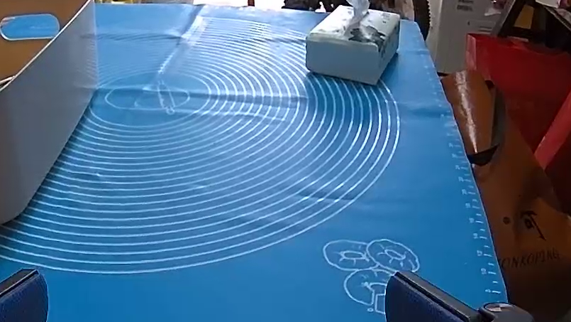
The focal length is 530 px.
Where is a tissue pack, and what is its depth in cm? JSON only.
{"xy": [342, 47], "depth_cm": 59.1}
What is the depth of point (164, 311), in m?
0.332
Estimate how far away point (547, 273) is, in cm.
72.0
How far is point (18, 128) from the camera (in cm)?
38.2
